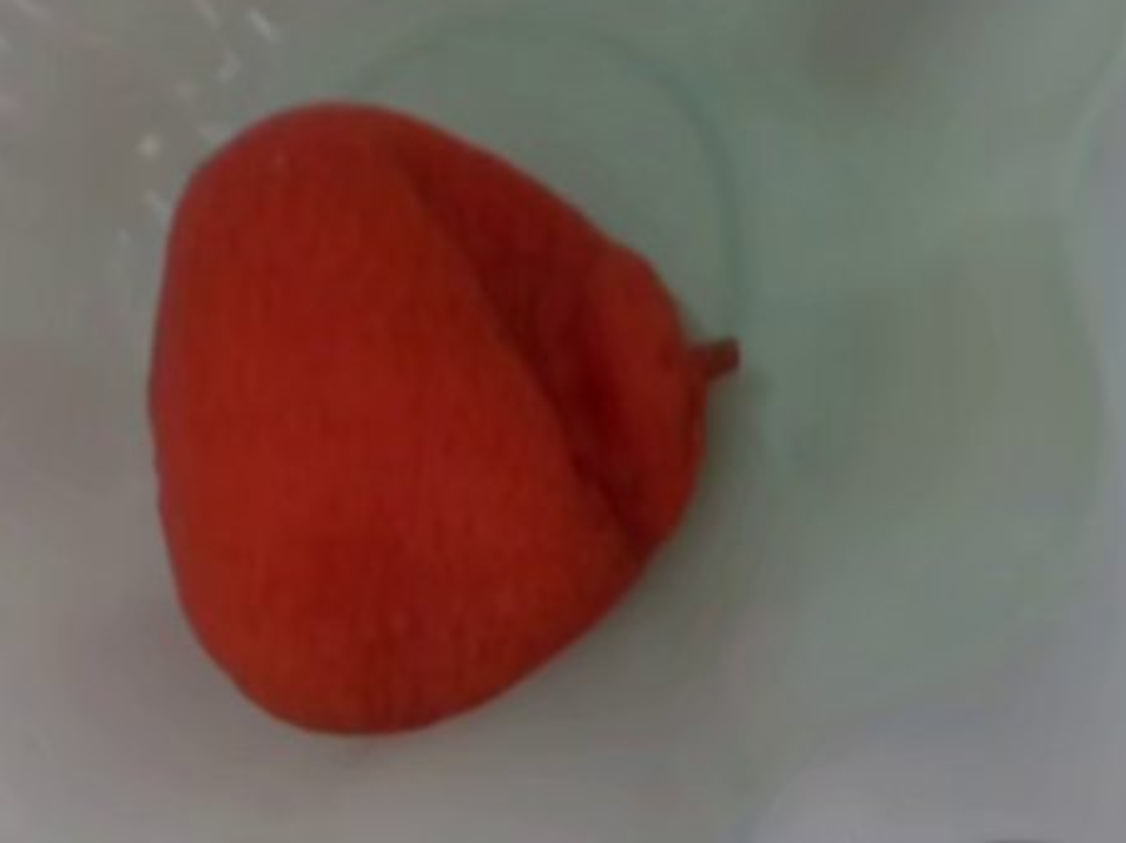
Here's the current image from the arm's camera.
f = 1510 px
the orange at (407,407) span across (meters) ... 0.075
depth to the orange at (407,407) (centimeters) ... 18.9
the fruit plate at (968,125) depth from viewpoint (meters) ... 0.211
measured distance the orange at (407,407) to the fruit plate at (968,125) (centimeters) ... 8.6
